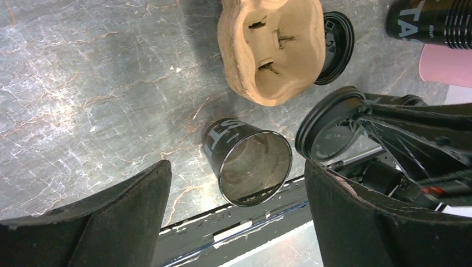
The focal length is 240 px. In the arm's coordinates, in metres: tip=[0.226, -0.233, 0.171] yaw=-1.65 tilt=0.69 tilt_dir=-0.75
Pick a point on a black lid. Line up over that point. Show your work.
Black lid: at (338, 26)
Where the gripper would land: (174, 107)
Offset right in the image ≈ 0.225 m
Offset up in the image ≈ 0.091 m
Image right, in the arm's axes = (cos(yaw), sin(yaw)) = (cos(-1.65), sin(-1.65)) = (-0.079, -0.997)
Image up, in the arm's axes = (-sin(yaw), cos(yaw)) = (0.997, -0.079)
Move = offset right × image right + offset up × image up = 0.225 × (-0.079, -0.997) + 0.091 × (0.997, -0.079) = (0.073, -0.232) m
Target = tip + move = (0.226, -0.233) + (0.073, -0.232) = (0.299, -0.465) m
Distance to move = √(0.073² + (-0.232)²) = 0.243 m
Lined up before moving (within 0.02 m)? 0.243 ≥ 0.02, so no
